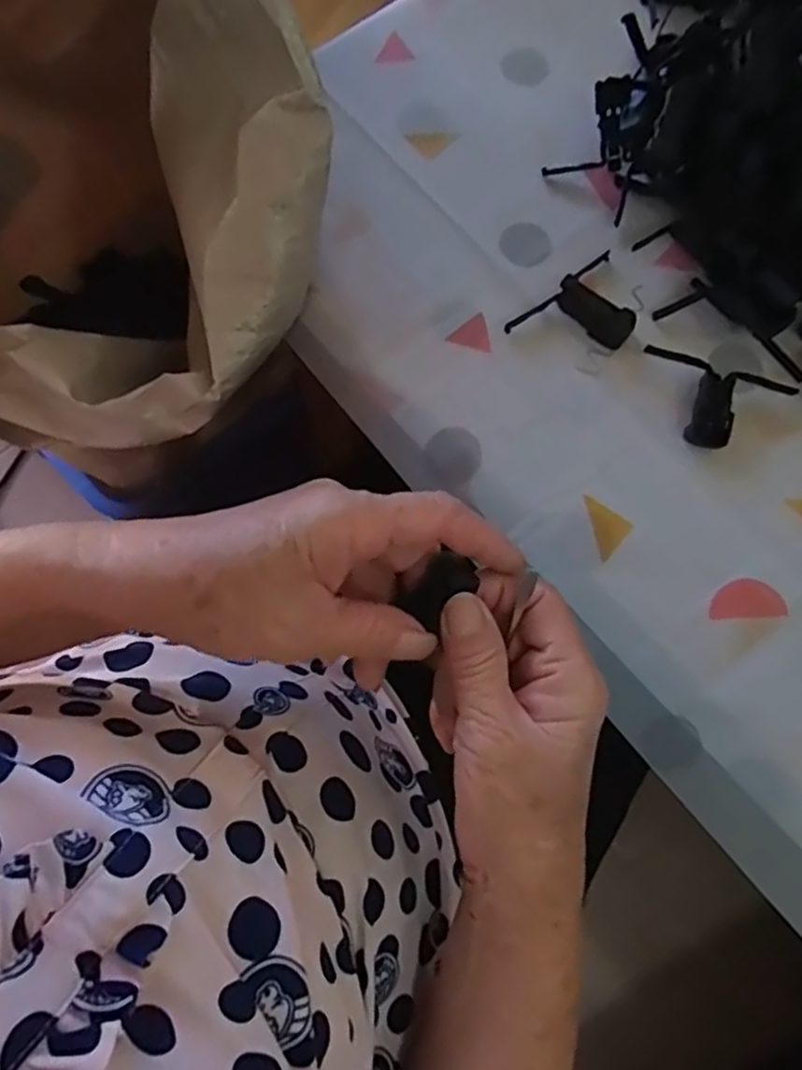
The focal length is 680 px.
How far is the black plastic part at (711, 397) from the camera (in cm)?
37.8
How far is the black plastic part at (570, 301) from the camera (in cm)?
39.1
